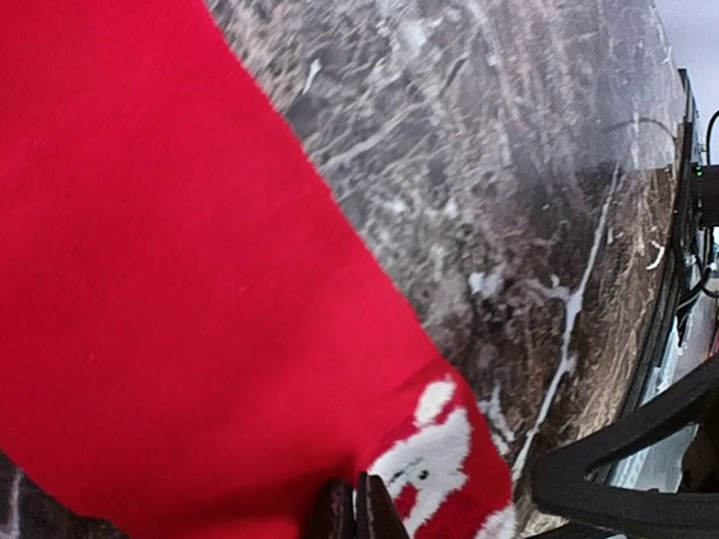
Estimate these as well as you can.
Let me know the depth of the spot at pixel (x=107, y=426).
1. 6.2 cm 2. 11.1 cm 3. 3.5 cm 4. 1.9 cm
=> 1
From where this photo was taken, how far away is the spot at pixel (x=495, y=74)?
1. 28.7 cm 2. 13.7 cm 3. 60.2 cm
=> 2
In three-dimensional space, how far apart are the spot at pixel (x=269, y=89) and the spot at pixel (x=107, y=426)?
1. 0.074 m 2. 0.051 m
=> 1
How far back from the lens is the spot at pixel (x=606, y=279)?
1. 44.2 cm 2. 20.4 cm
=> 2
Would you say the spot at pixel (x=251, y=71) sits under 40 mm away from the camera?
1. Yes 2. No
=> 2
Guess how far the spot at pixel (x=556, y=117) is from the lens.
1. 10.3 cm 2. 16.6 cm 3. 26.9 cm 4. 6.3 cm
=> 2
